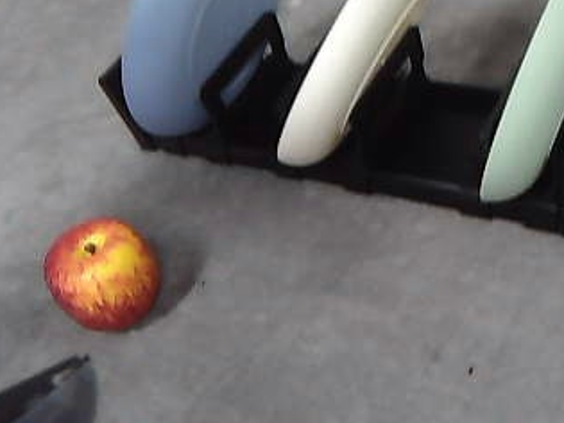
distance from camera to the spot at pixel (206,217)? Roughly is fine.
About 25in.
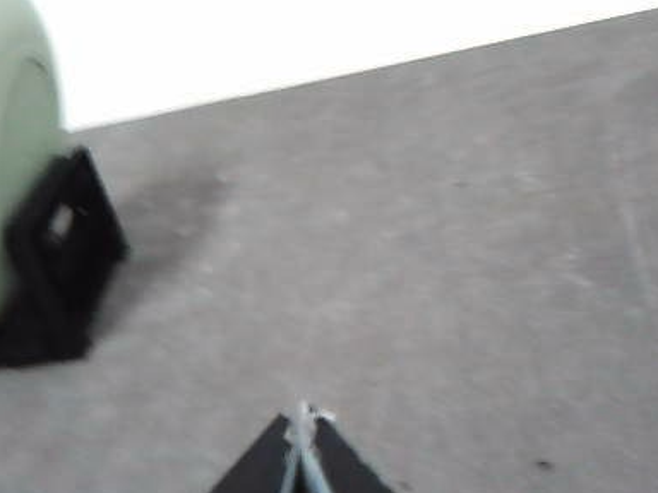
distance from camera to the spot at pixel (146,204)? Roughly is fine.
About 23in.
